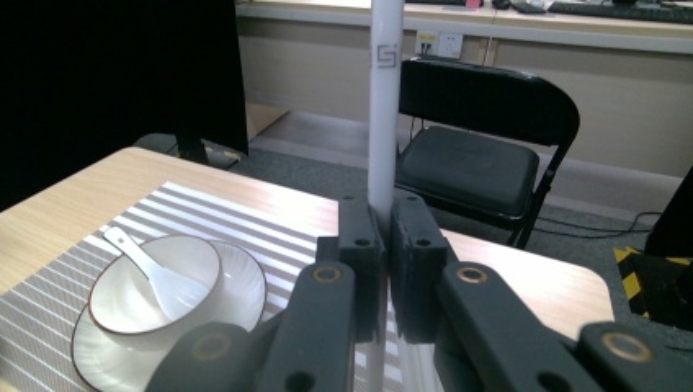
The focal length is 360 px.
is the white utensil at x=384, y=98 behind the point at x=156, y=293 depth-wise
No.

